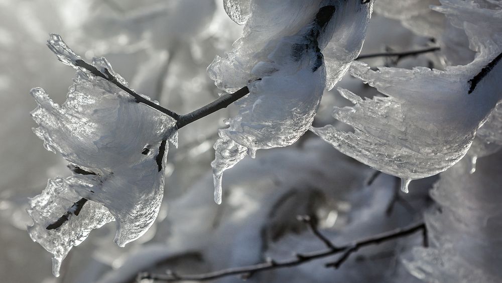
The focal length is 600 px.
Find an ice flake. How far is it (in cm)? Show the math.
Position in the image: (99, 159)
Edge pixels: (55, 274), (101, 59)
Apparent span = sqrt((101 - 55)^2 + (274 - 59)^2) = 220 px
Real span: about 11.5 cm
Depth = focal length * real span / apparent span = 600 * 11.5 / 220 = 31.4 cm
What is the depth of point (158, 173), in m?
0.322
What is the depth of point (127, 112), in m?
0.309
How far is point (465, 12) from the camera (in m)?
0.390
